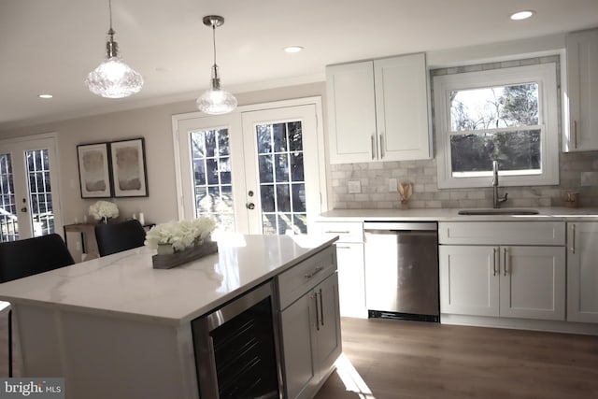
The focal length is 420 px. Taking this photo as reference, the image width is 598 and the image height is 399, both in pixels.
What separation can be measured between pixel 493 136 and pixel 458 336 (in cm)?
172

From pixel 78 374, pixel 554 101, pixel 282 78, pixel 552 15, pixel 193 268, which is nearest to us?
pixel 78 374

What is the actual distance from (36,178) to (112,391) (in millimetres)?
5483

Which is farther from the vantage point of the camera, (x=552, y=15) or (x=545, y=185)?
(x=545, y=185)

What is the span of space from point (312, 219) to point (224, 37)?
1635 millimetres

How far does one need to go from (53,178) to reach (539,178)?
5792 millimetres

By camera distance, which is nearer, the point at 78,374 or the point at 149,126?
the point at 78,374

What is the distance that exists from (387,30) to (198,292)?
7.39ft

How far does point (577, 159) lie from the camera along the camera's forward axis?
3.44 meters

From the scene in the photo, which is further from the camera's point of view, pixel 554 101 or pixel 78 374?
pixel 554 101

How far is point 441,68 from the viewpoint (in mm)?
3744

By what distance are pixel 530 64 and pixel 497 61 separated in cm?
26

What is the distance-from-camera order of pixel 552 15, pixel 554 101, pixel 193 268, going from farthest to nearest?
1. pixel 554 101
2. pixel 552 15
3. pixel 193 268

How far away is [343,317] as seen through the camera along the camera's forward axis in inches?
143

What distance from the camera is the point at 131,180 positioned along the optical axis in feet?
16.9

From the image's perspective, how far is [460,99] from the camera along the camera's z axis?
375 centimetres

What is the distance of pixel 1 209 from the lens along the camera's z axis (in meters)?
6.39

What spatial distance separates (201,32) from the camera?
107 inches

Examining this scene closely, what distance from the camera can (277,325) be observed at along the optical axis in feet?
6.39

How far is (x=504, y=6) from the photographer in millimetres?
2568

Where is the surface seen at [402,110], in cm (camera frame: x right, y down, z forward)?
(88, -75, 361)

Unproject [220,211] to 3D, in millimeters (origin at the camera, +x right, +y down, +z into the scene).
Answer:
(-863, 134, 4695)

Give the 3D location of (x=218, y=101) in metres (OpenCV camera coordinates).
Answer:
(-0.46, -0.56, 2.41)
